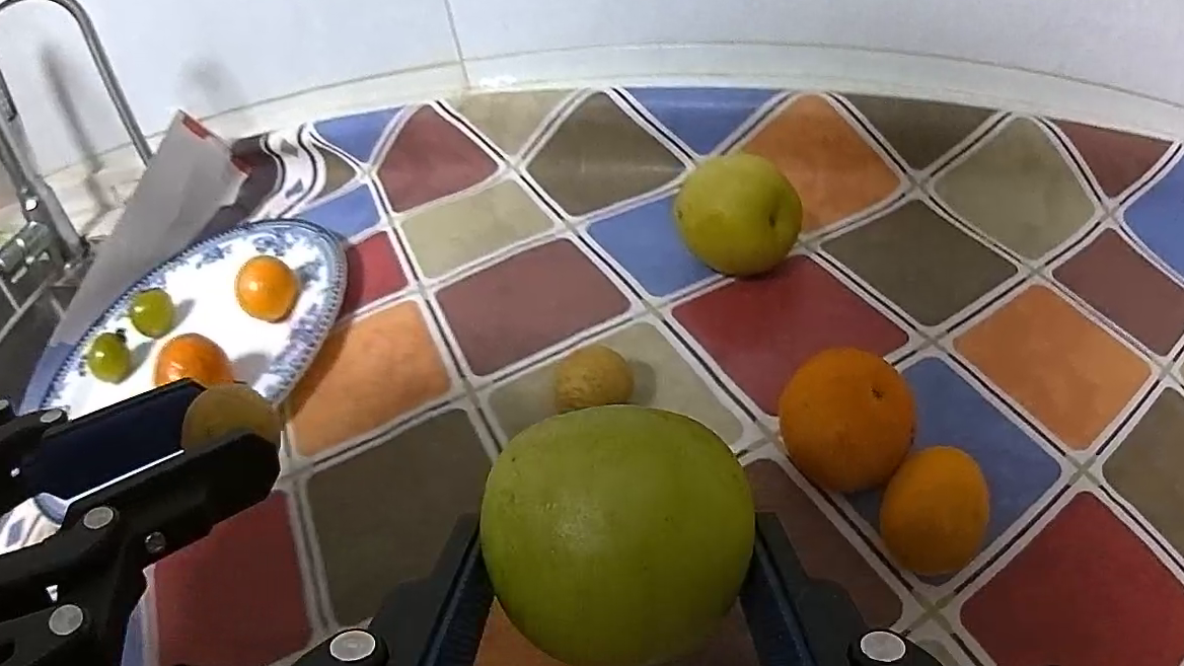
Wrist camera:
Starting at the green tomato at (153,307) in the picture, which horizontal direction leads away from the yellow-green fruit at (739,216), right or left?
left
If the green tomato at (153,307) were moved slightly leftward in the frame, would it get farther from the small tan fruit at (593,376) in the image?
yes
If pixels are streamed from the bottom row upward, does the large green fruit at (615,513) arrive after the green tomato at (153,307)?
no
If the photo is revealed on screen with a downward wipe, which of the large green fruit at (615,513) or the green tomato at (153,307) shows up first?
the green tomato
